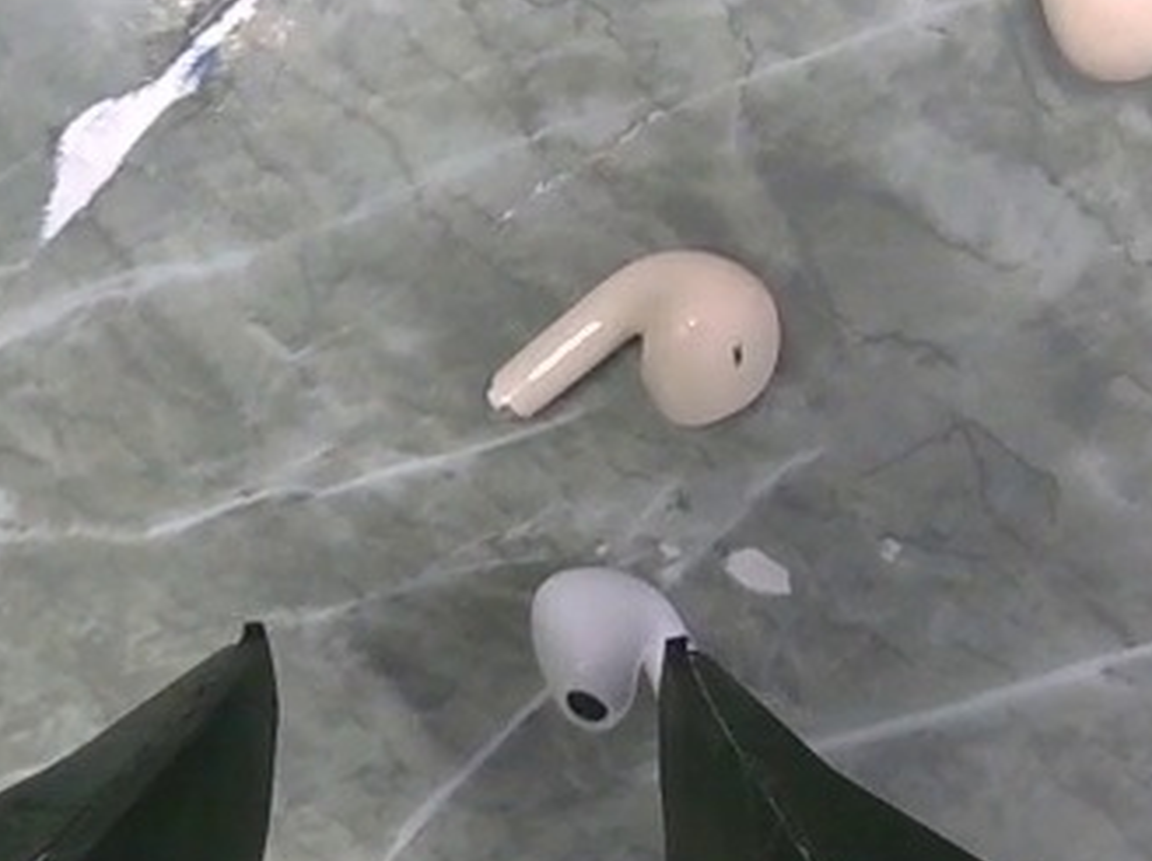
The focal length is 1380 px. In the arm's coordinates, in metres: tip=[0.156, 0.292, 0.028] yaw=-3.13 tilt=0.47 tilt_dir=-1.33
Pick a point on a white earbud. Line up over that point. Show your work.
White earbud: pixel (604, 624)
Going straight down, the gripper lands at: (484, 599)
Gap right in the image ≈ 0.015 m
Gap up in the image ≈ 0.002 m
Image right, in the arm's axes = (cos(yaw), sin(yaw)) = (cos(-3.13), sin(-3.13)) = (-1.000, -0.012)
Image up, in the arm's axes = (-sin(yaw), cos(yaw)) = (0.012, -1.000)
Move = gap right × image right + gap up × image up = 0.015 × (-1.000, -0.012) + 0.002 × (0.012, -1.000) = (-0.015, -0.002) m
New position = tip + move = (0.156, 0.292) + (-0.015, -0.002) = (0.141, 0.290) m
Distance to move = √((-0.015)² + (-0.002)²) = 0.015 m
Already lined up (within 0.02 m)? 0.015 < 0.02, so yes
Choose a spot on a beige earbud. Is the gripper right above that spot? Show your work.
Beige earbud: pixel (698, 309)
Going straight down, the gripper lands at: (484, 599)
Gap right in the image ≈ 0.023 m
Gap up in the image ≈ 0.039 m
Image right, in the arm's axes = (cos(yaw), sin(yaw)) = (cos(-3.13), sin(-3.13)) = (-1.000, -0.012)
Image up, in the arm's axes = (-sin(yaw), cos(yaw)) = (0.012, -1.000)
Move = gap right × image right + gap up × image up = 0.023 × (-1.000, -0.012) + 0.039 × (0.012, -1.000) = (-0.023, -0.039) m
New position = tip + move = (0.156, 0.292) + (-0.023, -0.039) = (0.133, 0.253) m
Distance to move = √((-0.023)² + (-0.039)²) = 0.045 m
Lined up (within 0.02 m)? 0.045 ≥ 0.02, so no
